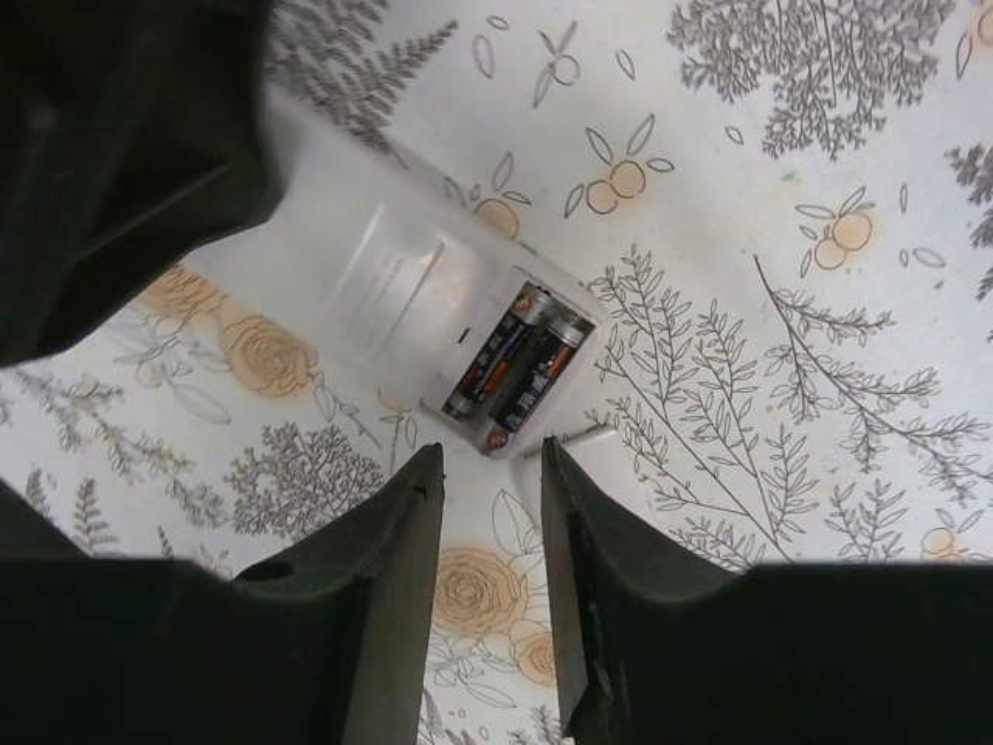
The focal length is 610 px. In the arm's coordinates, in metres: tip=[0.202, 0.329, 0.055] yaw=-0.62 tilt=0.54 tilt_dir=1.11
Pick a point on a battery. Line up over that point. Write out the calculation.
Battery: at (532, 303)
Going straight down, the gripper lands at: (501, 417)
Error right in the image ≈ 0.009 m
Error up in the image ≈ 0.032 m
Image right, in the arm's axes = (cos(yaw), sin(yaw)) = (cos(-0.62), sin(-0.62)) = (0.814, -0.581)
Image up, in the arm's axes = (-sin(yaw), cos(yaw)) = (0.581, 0.814)
Move = error right × image right + error up × image up = 0.009 × (0.814, -0.581) + 0.032 × (0.581, 0.814) = (0.026, 0.021) m
Target = tip + move = (0.202, 0.329) + (0.026, 0.021) = (0.228, 0.350) m
Distance to move = √(0.026² + 0.021²) = 0.033 m
Lined up before moving (within 0.02 m)? 0.033 ≥ 0.02, so no
